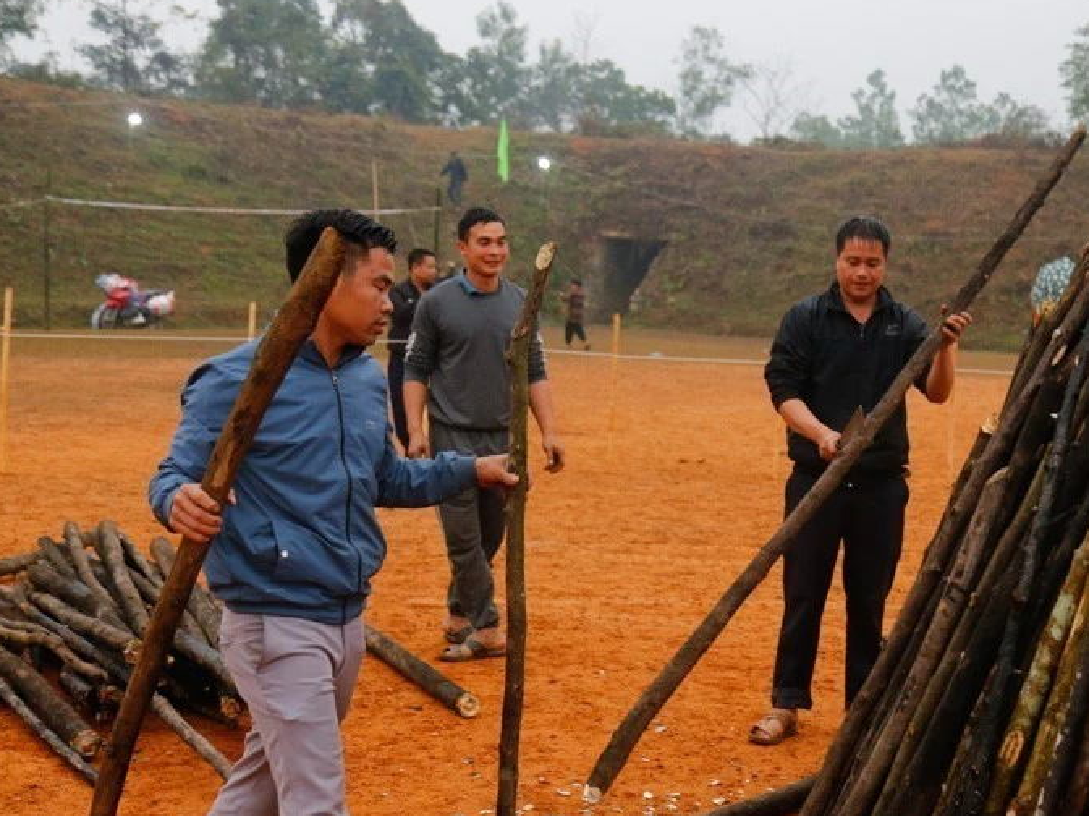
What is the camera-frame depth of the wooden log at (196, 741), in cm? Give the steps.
Edges: (152, 697), (228, 772)
True size across the line of sight ≈ 36.9 cm
Size in pixels = √((228 − 152)² + (772 − 697)²) = 107 px
Focal length ≈ 1360 px
Distance = focal length × true size ÷ size in pixels = 1360 × 36.9 ÷ 107 = 469.0 cm
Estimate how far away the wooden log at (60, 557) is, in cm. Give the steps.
Edges: (37, 541), (79, 577)
True size across the line of sight ≈ 25.7 cm
Size in pixels = √((79 − 37)² + (577 − 541)²) = 55 px
Distance = focal length × true size ÷ size in pixels = 1360 × 25.7 ÷ 55 = 635.5 cm
